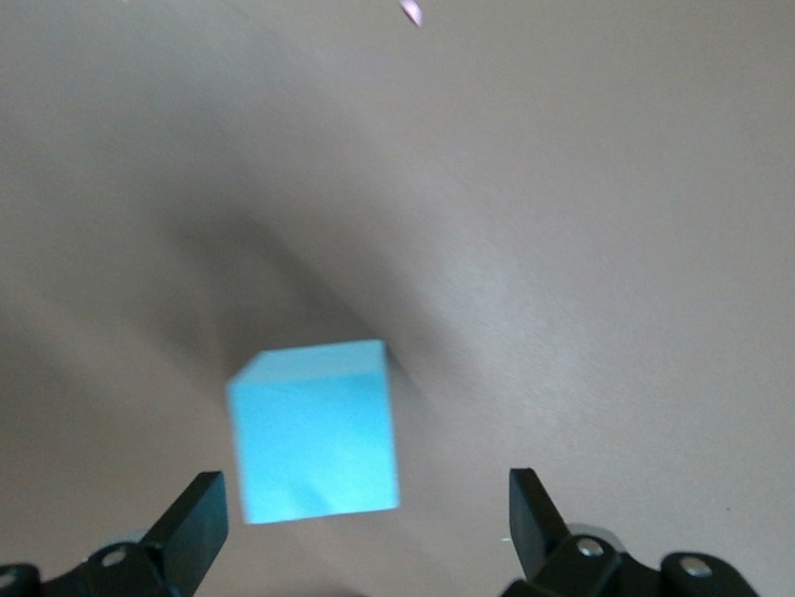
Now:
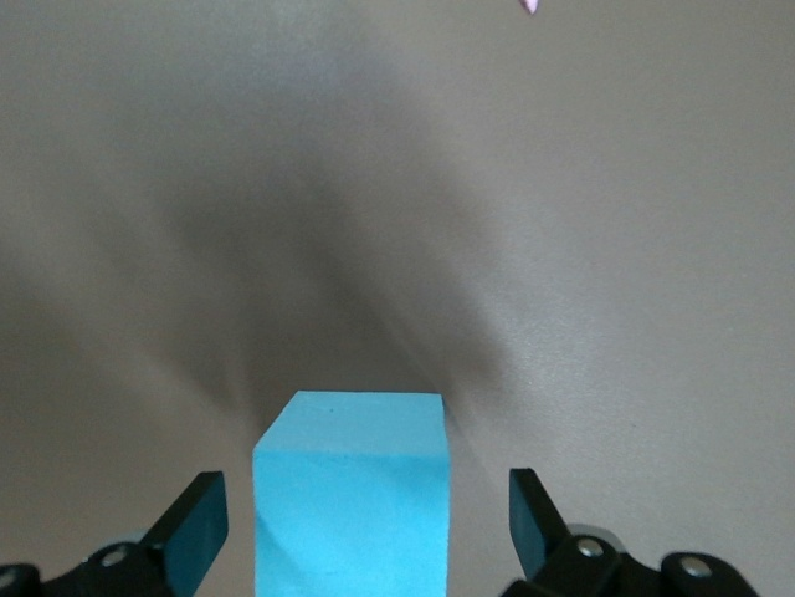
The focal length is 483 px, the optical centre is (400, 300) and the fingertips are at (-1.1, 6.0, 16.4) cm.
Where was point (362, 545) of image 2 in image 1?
[323, 451]
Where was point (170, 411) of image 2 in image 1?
[158, 388]
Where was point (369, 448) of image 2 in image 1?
[322, 375]
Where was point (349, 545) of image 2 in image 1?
[313, 452]
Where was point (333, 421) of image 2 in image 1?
[293, 365]
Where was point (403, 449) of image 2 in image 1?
[349, 371]
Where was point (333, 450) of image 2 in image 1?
[294, 379]
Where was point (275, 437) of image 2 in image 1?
[247, 379]
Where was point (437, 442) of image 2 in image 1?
[376, 365]
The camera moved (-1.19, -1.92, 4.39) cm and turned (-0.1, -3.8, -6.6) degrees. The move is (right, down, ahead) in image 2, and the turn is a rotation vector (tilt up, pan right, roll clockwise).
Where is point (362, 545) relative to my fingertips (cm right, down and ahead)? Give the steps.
Match in image 1: (323, 451)
Lens distortion: small
With the camera's turn undone = (323, 451) rotated by (0.1, 3.8, 6.6) degrees = (339, 441)
Shift in y = 441 - 545 = -104 px
Pixels from centre = 441 - 300 = 141 px
Depth = (focal length * move down - pixels from centre * move ahead) / shift = (483 * (-1.92) - 141 * 4.39) / (-104) = (-927.36 - 618.99) / (-104) = -1546.35 / (-104) = 14.9 cm
Right of the camera = (x - centre x) * depth / focal length = (362 - 400) * 14.9 / 483 = -1.2 cm
Down from the camera = (y - centre y) * depth / focal length = (545 - 300) * 14.9 / 483 = 7.6 cm
From the fingertips = (right, down, depth) - fingertips = (-1.2, 7.6, 14.9) - (-1.1, 6.0, 16.4) = (-0.1, 1.6, -1.5) cm
Would closing now pinch that exact spot? maybe
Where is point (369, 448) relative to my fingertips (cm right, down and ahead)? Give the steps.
Match in image 1: (322, 375)
Lens distortion: small
With the camera's turn undone = (322, 375) rotated by (0.1, 3.8, 6.6) degrees = (347, 366)
Shift in y = 366 - 448 = -82 px
Pixels from centre = 366 - 300 = 66 px
Depth = (focal length * move down - pixels from centre * move ahead) / shift = (483 * (-1.92) - 66 * 4.39) / (-82) = (-927.36 - 289.74) / (-82) = -1217.1 / (-82) = 14.8 cm
Right of the camera = (x - centre x) * depth / focal length = (369 - 400) * 14.8 / 483 = -0.9 cm
Down from the camera = (y - centre y) * depth / focal length = (448 - 300) * 14.8 / 483 = 4.5 cm
From the fingertips = (right, down, depth) - fingertips = (-0.9, 4.5, 14.8) - (-1.1, 6.0, 16.4) = (0.2, -1.5, -1.6) cm
Would closing now pinch that exact spot? maybe
